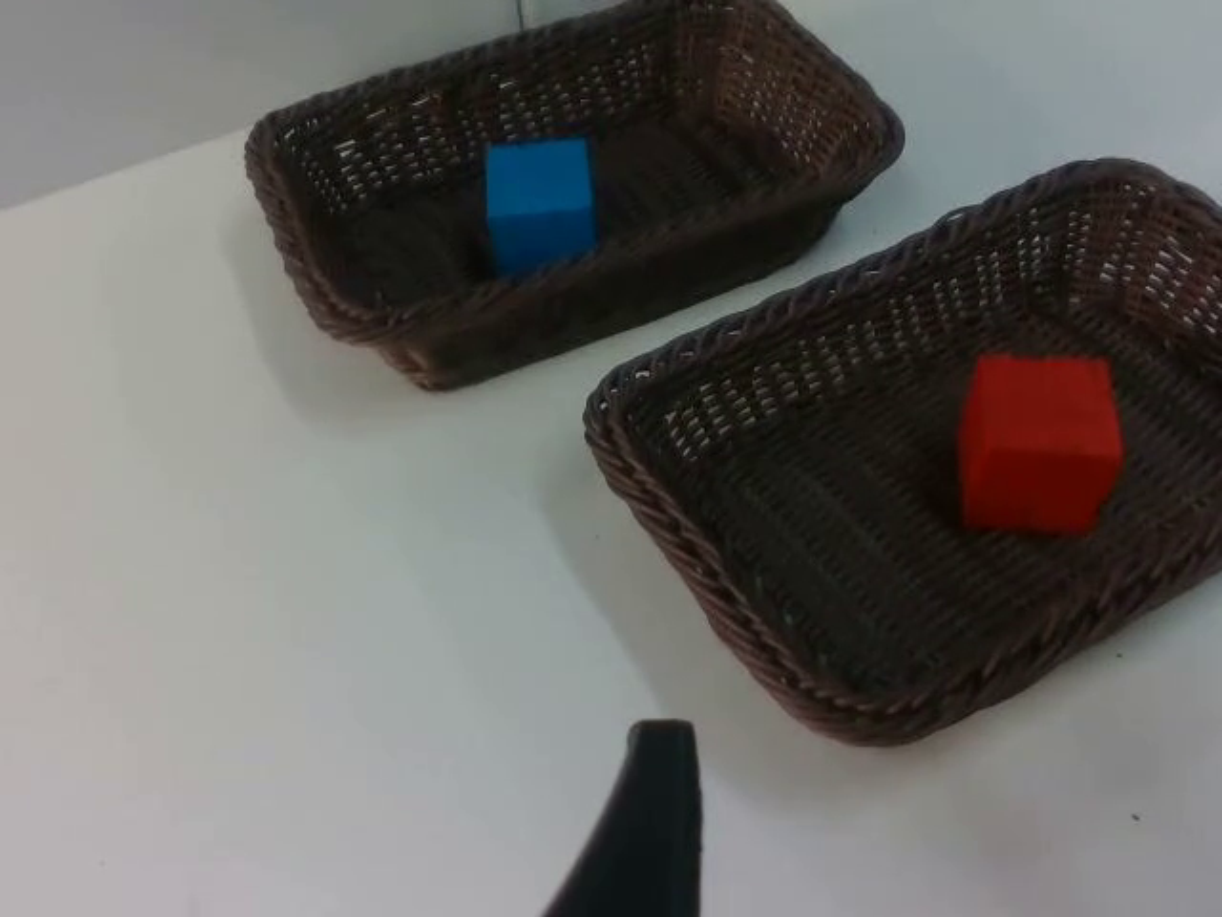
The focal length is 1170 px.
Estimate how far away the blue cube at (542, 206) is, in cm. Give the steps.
True size ~ 4.9 cm
Edge pixels: (488, 211), (593, 202)
Size in the image = sqrt((593 - 488)**2 + (211 - 202)**2) = 105 px
Distance from the camera = focal length * true size / size in the image = 1170 * 4.9 / 105 = 54.6 cm
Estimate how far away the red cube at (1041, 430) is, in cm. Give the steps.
True size ~ 6.8 cm
Edge pixels: (1037, 532), (1044, 360)
Size in the image = sqrt((1044 - 1037)**2 + (532 - 360)**2) = 172 px
Distance from the camera = focal length * true size / size in the image = 1170 * 6.8 / 172 = 46.3 cm
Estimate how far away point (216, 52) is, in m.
0.685
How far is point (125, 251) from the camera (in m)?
0.653
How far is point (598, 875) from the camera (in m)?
0.087
